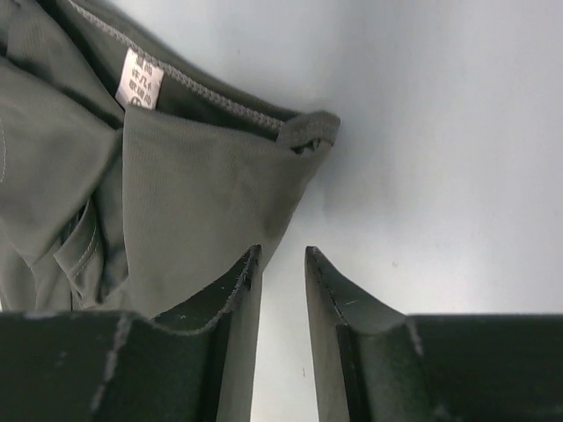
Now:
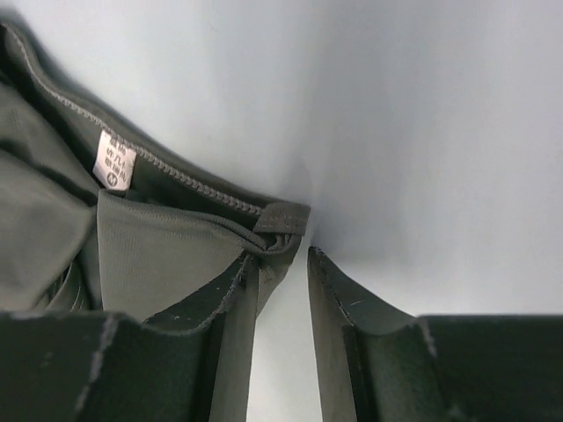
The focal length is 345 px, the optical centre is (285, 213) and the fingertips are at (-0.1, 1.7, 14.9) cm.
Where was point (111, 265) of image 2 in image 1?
[135, 187]
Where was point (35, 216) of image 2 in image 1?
[55, 145]
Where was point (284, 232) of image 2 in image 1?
[312, 138]
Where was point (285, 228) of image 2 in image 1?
[313, 134]
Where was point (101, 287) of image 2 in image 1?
[123, 213]
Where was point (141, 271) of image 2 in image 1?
[165, 194]
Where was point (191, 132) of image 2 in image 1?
[220, 46]
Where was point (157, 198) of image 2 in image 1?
[183, 115]
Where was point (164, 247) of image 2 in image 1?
[190, 167]
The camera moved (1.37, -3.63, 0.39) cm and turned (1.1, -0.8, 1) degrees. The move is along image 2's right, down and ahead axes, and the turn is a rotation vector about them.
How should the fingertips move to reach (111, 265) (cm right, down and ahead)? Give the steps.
Same point in image 1: (135, 187)
Lens distortion: small
Without the rotation = (135, 187) rotated by (-1.1, 0.8, -1) degrees = (140, 196)
Parallax in y = 196 − 265 = -69 px
Pixels from centre = 196 − 213 = -17 px
Depth = (focal length × move down − pixels from centre × move ahead) / parallax = (345 × (-3.63) − (-17) × 0.39) / (-69) = (-1252.35 − (-6.63)) / (-69) = -1245.72 / (-69) = 18.1 cm
Right of the camera = (x − centre x) × depth / focal length = (111 − 285) × 18.1 / 345 = -9.1 cm
Down from the camera = (y − centre y) × depth / focal length = (265 − 213) × 18.1 / 345 = 2.7 cm
From the fingertips = (right, down, depth) − fingertips = (-9.1, 2.7, 18.1) − (-0.1, 1.7, 14.9) = (-9.0, 1.0, 3.2) cm
Between the fingers? no
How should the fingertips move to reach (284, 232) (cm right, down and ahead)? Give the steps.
Same point in image 1: (312, 138)
Lens distortion: small
Without the rotation = (312, 138) rotated by (-1.1, 0.8, -1) degrees = (315, 144)
Parallax in y = 144 − 232 = -88 px
Pixels from centre = 144 − 213 = -69 px
Depth = (focal length × move down − pixels from centre × move ahead) / parallax = (345 × (-3.63) − (-69) × 0.39) / (-88) = (-1252.35 − (-26.91)) / (-88) = -1225.44 / (-88) = 13.9 cm
Right of the camera = (x − centre x) × depth / focal length = (284 − 285) × 13.9 / 345 = 0.0 cm
Down from the camera = (y − centre y) × depth / focal length = (232 − 213) × 13.9 / 345 = 0.8 cm
From the fingertips = (right, down, depth) − fingertips = (0.0, 0.8, 13.9) − (-0.1, 1.7, 14.9) = (0.1, -0.9, -1.0) cm
Between the fingers? maybe
